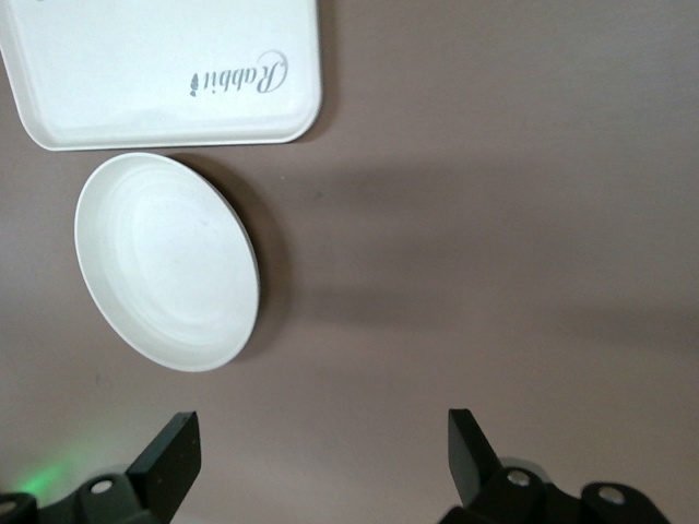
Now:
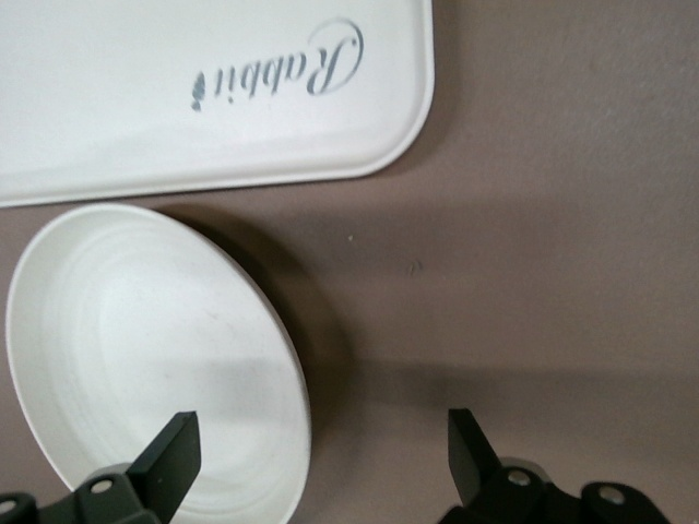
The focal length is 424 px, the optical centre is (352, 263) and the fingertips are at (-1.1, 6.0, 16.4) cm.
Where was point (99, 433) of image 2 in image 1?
[133, 300]
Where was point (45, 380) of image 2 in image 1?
[98, 265]
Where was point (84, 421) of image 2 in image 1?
[123, 293]
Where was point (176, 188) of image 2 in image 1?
[181, 144]
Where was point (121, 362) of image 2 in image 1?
[147, 254]
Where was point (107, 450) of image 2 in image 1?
[138, 310]
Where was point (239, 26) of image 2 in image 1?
[218, 48]
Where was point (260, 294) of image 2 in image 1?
[232, 210]
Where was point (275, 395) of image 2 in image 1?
[240, 272]
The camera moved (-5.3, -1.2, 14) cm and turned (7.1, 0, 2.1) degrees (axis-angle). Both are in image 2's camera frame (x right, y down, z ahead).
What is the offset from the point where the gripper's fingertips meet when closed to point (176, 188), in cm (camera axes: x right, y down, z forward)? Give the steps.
In image 1: (181, 144)
Lens distortion: small, but the shift is too small to rely on once the turn is undone
Estimated depth ≈ 20.1 cm
Right of the camera = (x − centre x) × depth ÷ focal length = (176 − 352) × 20.1 ÷ 424 = -8.3 cm
Down from the camera = (y − centre y) × depth ÷ focal length = (188 − 263) × 20.1 ÷ 424 = -3.6 cm
Offset = (right, down, depth) − fingertips = (-8.3, -3.6, 20.1) − (-1.1, 6.0, 16.4) = (-7.2, -9.6, 3.7) cm
Between the fingers? no
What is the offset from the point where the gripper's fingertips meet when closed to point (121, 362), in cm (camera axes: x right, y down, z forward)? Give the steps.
In image 1: (147, 254)
Lens distortion: small
Corrected for the turn = (147, 254) rotated by (-7.1, 0, -2.1) degrees = (147, 314)
Disparity in y = 314 − 362 = -48 px
Pixels from centre = 314 − 263 = 51 px
Depth = (focal length × move down − pixels from centre × move ahead) ÷ disparity = (424 × (-1.2) − 51 × 14) ÷ (-48) = (-508.8 − 714) ÷ (-48) = -1222.8 ÷ (-48) = 25.5 cm
Right of the camera = (x − centre x) × depth ÷ focal length = (121 − 352) × 25.5 ÷ 424 = -13.9 cm
Down from the camera = (y − centre y) × depth ÷ focal length = (362 − 263) × 25.5 ÷ 424 = 6.0 cm
Offset = (right, down, depth) − fingertips = (-13.9, 6.0, 25.5) − (-1.1, 6.0, 16.4) = (-12.8, 0.0, 9.1) cm
Between the fingers? no
